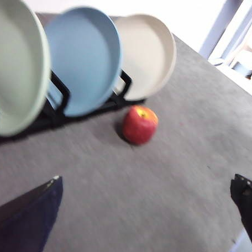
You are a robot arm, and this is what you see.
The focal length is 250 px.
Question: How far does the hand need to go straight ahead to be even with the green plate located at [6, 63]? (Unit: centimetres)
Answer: 30.2 centimeters.

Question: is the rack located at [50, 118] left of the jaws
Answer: Yes.

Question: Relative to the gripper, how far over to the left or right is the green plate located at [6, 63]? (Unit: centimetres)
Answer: Left by 22.7 centimeters.

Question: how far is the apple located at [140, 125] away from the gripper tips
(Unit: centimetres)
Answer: 34.6 centimeters.

